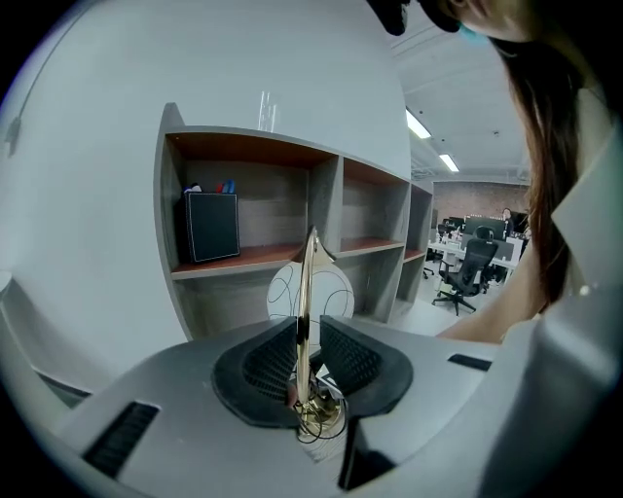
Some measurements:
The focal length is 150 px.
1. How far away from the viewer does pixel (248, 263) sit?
8.6 inches
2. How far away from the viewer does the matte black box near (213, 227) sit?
8.1 inches
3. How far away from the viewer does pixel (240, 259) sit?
9.2 inches
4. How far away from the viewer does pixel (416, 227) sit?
23.1 inches
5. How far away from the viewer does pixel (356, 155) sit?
16.9 inches
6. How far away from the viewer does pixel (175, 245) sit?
7.2 inches
